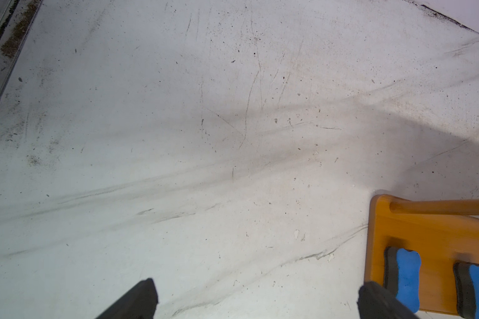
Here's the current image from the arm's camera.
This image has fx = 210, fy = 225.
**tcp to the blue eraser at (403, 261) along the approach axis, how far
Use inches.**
5.0in

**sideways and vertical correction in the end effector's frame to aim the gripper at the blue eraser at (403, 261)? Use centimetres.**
right: 18.1cm; down: 12.4cm

